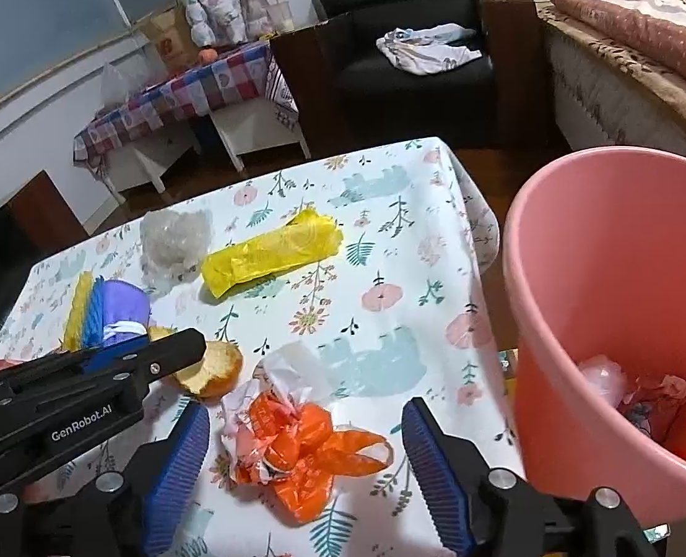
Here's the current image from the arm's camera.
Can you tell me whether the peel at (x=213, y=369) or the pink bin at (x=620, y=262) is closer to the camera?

peel

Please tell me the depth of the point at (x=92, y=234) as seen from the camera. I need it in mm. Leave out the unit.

1779

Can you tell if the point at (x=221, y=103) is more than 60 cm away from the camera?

Yes.

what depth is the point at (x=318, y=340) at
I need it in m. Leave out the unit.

0.200

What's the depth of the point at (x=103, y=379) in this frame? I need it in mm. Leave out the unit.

115

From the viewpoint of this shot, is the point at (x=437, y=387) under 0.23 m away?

Yes.

